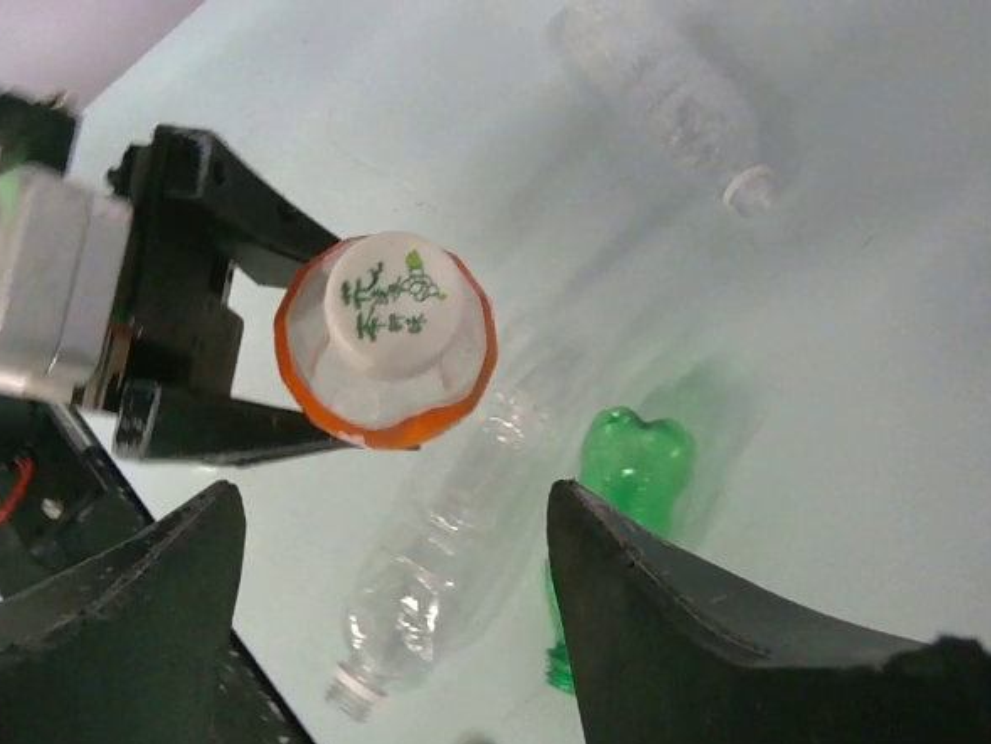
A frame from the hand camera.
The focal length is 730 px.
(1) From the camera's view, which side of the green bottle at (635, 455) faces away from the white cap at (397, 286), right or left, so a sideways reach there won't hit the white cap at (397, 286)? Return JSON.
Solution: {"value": "right"}
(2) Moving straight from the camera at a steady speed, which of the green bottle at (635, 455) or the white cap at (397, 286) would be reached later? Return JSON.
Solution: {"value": "the green bottle"}
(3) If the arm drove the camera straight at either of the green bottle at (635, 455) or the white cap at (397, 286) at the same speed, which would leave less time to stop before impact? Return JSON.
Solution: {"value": "the white cap"}
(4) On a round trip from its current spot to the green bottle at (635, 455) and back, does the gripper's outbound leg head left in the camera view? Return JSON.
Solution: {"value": "no"}
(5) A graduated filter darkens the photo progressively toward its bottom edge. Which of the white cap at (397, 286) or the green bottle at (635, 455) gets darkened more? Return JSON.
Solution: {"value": "the green bottle"}
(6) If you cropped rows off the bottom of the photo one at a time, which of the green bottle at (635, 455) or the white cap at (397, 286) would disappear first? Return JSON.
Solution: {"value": "the green bottle"}
